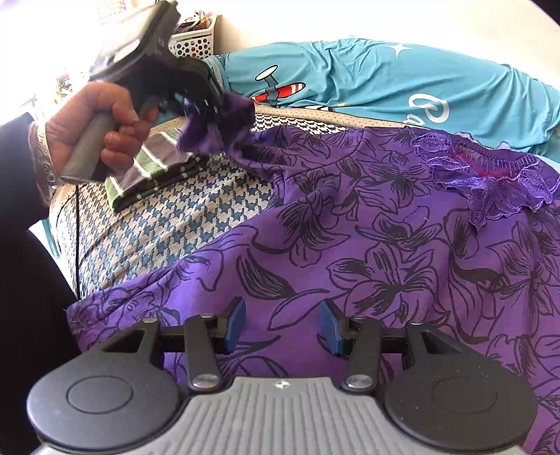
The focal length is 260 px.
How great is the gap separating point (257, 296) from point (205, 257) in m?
0.06

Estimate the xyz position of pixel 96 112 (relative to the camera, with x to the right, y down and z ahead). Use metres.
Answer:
(-0.149, -0.105, 0.153)

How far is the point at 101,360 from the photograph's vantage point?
0.06 m

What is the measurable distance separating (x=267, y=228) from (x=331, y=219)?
6.3 centimetres

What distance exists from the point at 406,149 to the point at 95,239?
427 millimetres

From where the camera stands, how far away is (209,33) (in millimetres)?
614

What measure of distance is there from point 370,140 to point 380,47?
0.23 m

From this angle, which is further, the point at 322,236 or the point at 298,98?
the point at 298,98

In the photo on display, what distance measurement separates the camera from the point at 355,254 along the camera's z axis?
19.5cm

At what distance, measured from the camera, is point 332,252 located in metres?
0.20

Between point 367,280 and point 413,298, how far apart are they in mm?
36

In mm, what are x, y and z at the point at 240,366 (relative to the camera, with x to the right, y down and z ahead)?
(-24, 73, 142)

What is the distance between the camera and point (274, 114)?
1.729 feet

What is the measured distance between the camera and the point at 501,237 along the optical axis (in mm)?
171

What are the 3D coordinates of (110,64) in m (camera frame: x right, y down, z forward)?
(-0.144, -0.151, 0.147)

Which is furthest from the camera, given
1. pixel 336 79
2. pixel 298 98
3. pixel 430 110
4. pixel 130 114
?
pixel 298 98

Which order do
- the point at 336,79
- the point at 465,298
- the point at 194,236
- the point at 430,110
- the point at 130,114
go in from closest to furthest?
the point at 465,298 < the point at 130,114 < the point at 194,236 < the point at 430,110 < the point at 336,79

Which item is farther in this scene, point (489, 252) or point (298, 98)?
point (298, 98)

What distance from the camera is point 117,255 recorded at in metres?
0.26

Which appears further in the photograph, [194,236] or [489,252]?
[194,236]

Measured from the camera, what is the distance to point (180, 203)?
12.50 inches

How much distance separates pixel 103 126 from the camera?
0.16 m

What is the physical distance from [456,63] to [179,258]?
0.50 m
